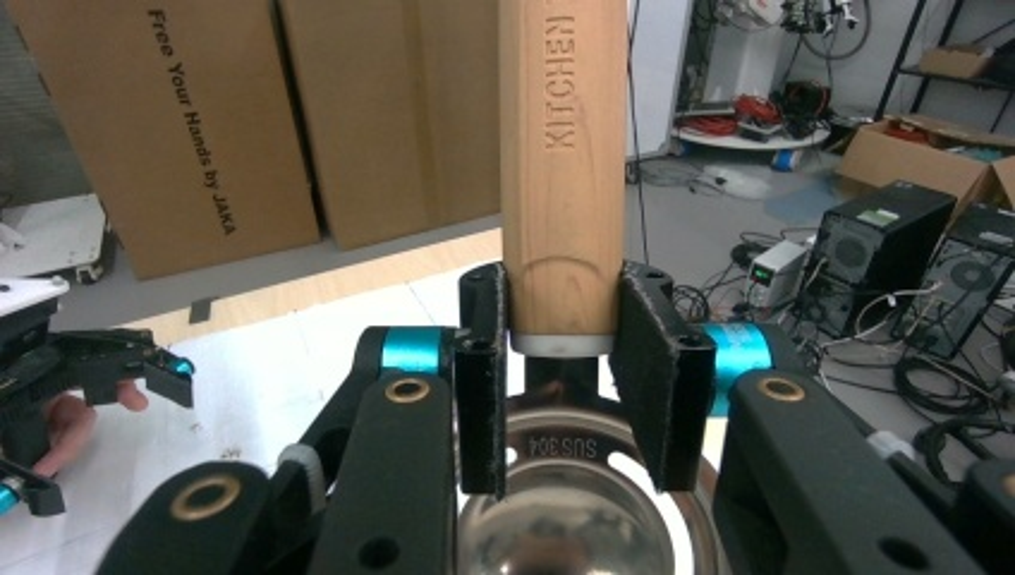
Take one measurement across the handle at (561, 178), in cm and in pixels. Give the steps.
Real size: about 2.5 cm
Edge pixels: (501, 178), (623, 178)
Size in pixels = 623 - 501 = 122 px
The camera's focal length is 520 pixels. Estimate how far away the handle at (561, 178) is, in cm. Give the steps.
Depth = focal length * real size / size in pixels = 520 * 2.5 / 122 = 10.7 cm
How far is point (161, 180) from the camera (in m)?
1.633
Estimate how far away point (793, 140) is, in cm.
261.5
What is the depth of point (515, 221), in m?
0.108
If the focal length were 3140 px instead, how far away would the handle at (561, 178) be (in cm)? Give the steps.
Depth = focal length * real size / size in pixels = 3140 * 2.5 / 122 = 64.3 cm
